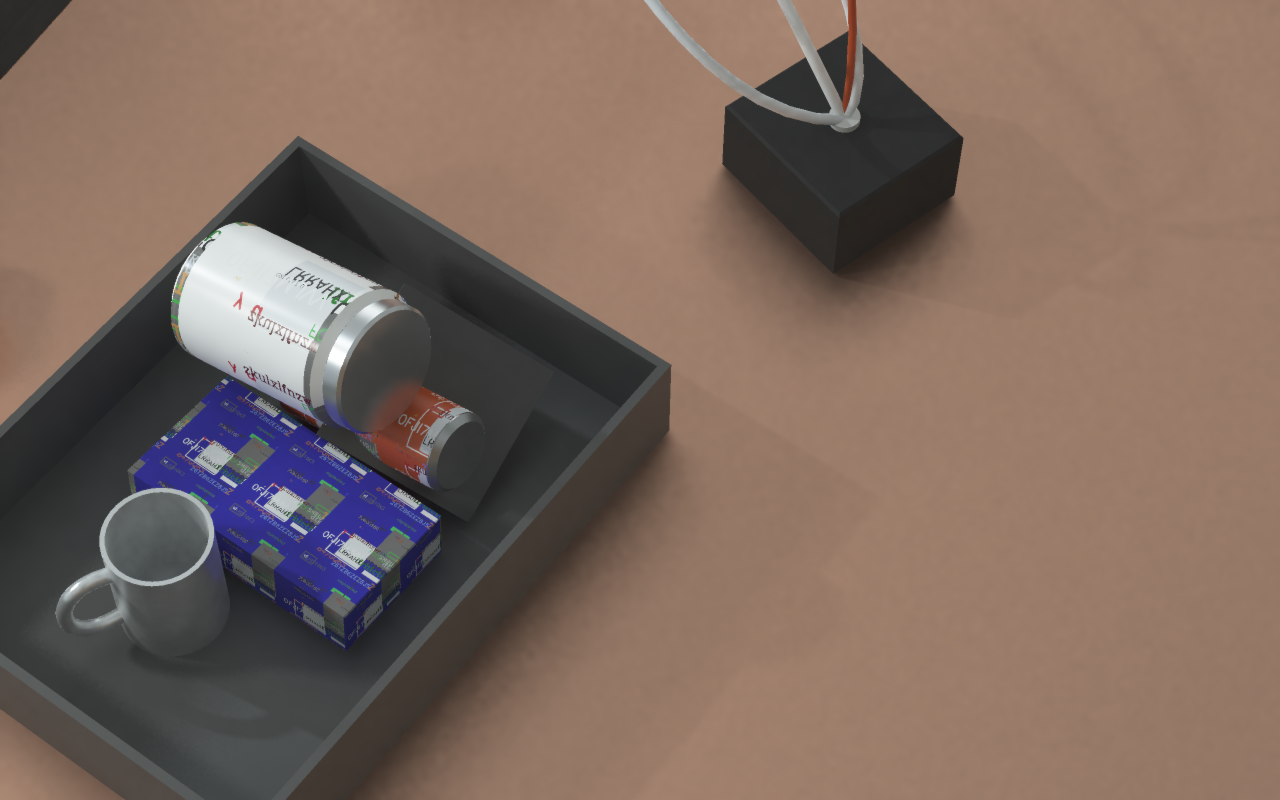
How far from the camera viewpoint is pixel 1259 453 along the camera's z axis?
1847 millimetres

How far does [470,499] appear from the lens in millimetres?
1804

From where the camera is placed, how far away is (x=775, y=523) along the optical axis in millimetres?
1815

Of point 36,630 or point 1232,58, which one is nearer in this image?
point 36,630

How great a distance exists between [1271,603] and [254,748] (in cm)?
62.6

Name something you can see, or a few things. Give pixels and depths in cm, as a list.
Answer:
- mug (153, 553): 177.4 cm

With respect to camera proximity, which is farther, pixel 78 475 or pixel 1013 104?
pixel 1013 104

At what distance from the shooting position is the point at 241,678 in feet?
5.737

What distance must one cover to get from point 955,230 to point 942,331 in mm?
83

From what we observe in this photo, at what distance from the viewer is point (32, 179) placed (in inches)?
77.12

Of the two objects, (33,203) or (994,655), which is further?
(33,203)

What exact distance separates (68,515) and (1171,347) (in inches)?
28.15

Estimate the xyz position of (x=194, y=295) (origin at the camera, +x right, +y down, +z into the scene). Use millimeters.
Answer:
(-269, -63, 1754)

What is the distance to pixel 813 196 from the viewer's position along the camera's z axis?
1.881 m

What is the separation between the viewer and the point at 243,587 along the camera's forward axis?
178.3 cm

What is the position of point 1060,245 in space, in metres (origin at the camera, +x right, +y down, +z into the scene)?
(0.280, -0.103, 1.936)

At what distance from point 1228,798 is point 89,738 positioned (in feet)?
2.184

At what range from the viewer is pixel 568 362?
185.9 cm
